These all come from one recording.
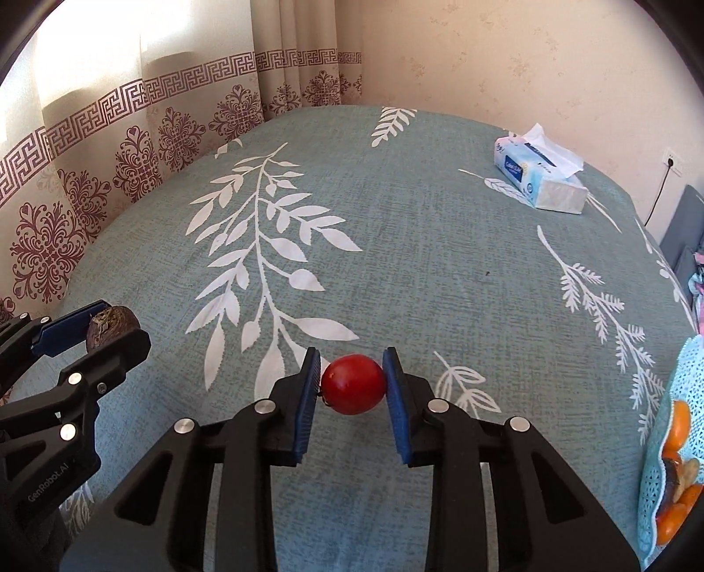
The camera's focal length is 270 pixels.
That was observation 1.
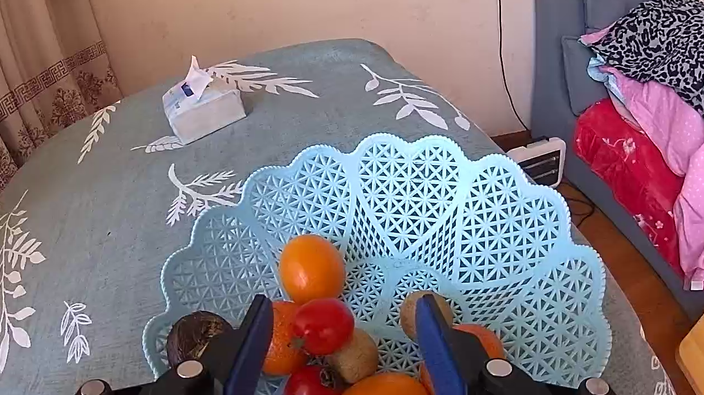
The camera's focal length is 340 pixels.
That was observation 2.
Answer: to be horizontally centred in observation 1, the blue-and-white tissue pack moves left.
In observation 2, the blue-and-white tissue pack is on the left.
